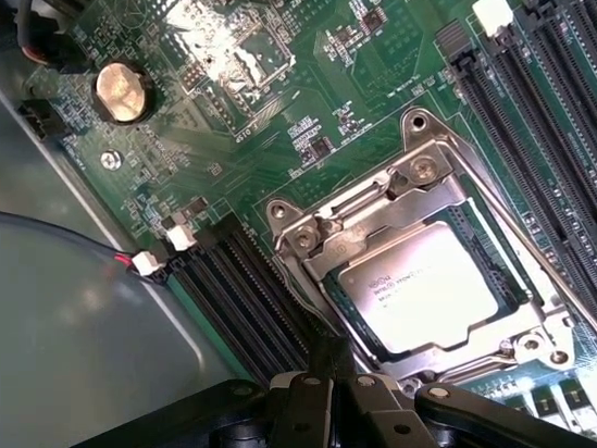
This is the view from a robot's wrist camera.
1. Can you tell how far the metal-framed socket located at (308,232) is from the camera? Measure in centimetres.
14.9 cm
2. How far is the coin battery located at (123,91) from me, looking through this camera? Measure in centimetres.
15.2 cm
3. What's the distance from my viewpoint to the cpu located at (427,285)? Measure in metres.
0.143 m
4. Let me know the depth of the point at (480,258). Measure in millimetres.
138 mm
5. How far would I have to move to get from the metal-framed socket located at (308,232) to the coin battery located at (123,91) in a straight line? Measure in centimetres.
8.2 cm
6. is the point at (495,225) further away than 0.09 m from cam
Yep
